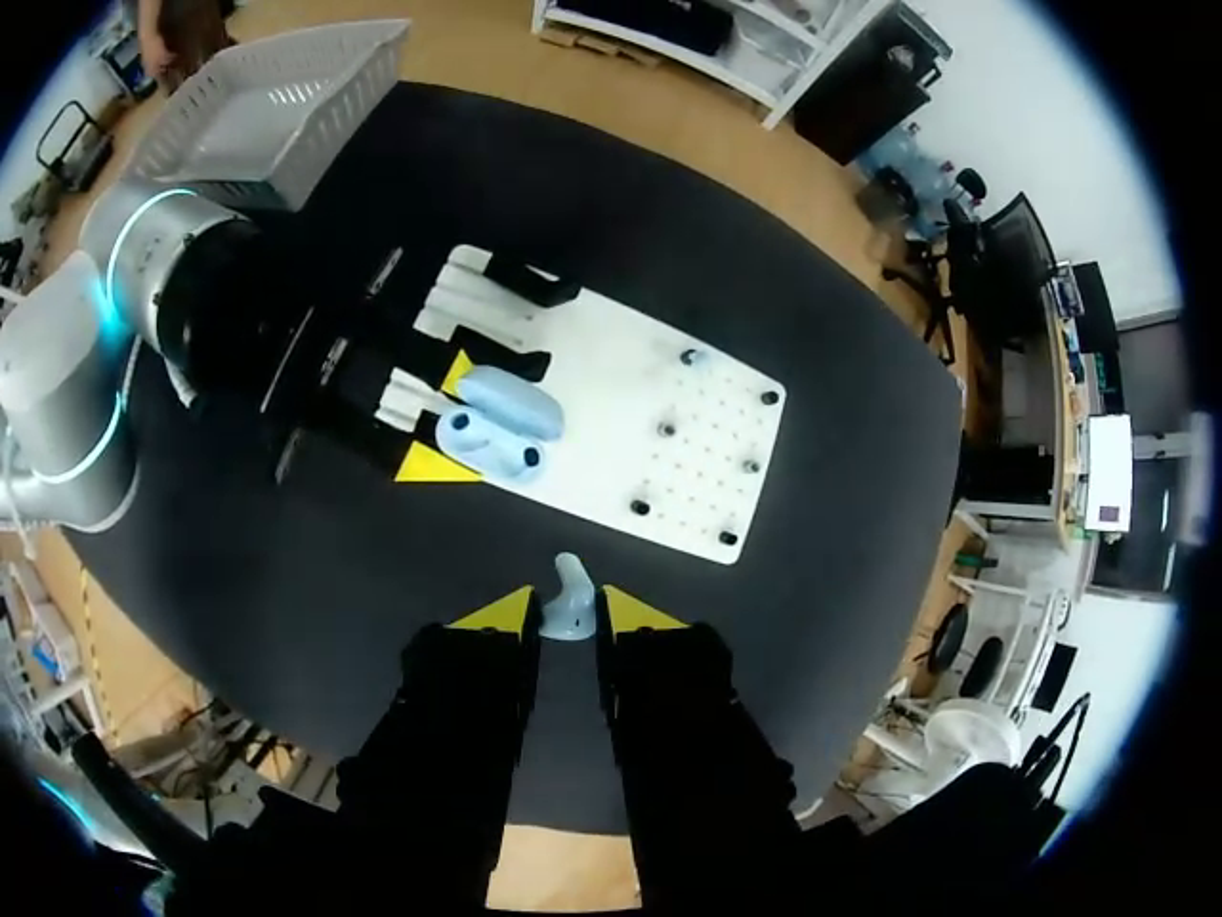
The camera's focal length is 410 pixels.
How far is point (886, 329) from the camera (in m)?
0.37
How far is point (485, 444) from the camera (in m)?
0.17
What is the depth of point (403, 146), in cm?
27.0
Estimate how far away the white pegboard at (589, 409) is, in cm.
30.8
